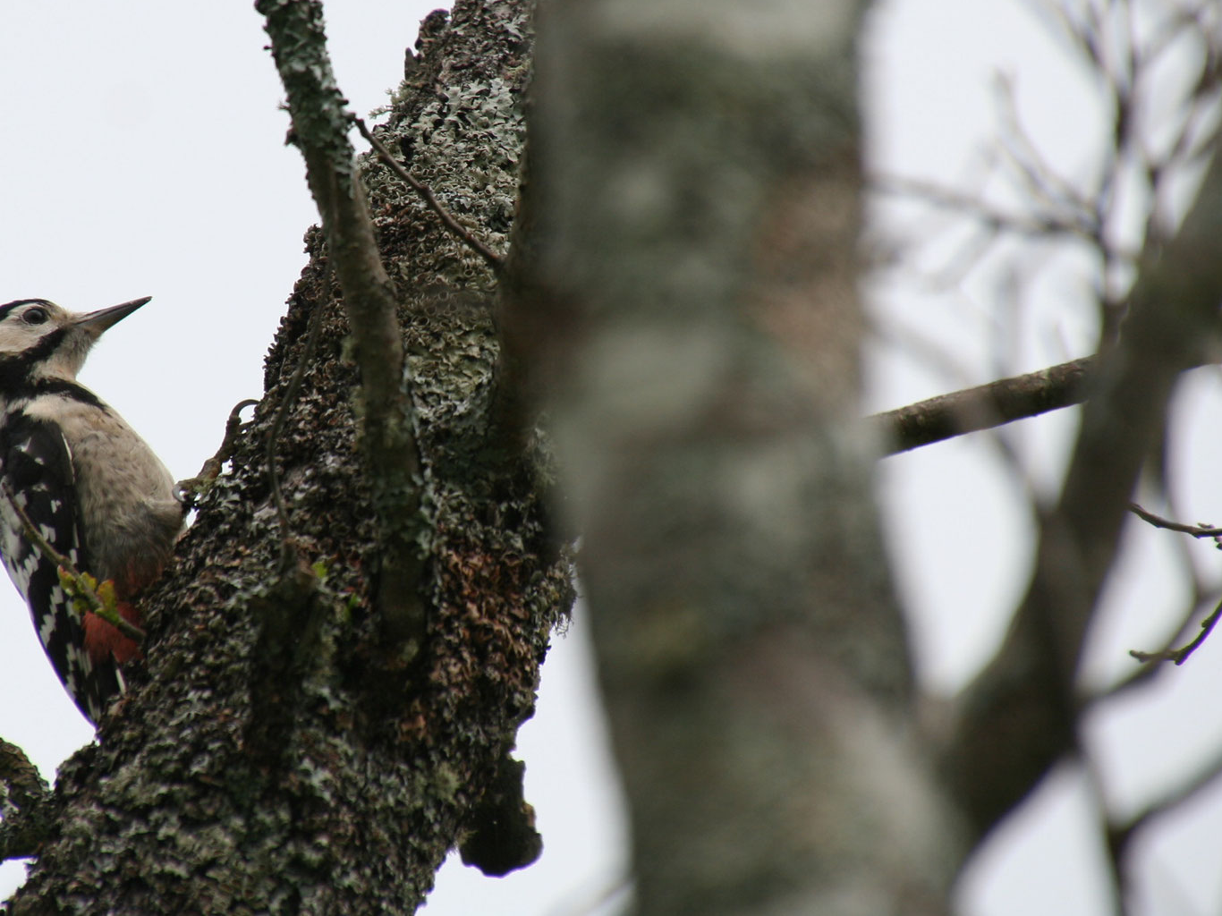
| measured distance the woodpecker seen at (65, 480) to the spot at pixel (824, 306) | 546 millimetres |
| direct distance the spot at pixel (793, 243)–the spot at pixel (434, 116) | 250 millimetres |
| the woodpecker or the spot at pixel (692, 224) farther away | the woodpecker |
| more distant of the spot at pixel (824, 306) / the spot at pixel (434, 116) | the spot at pixel (434, 116) |
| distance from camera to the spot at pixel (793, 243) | 326 millimetres |
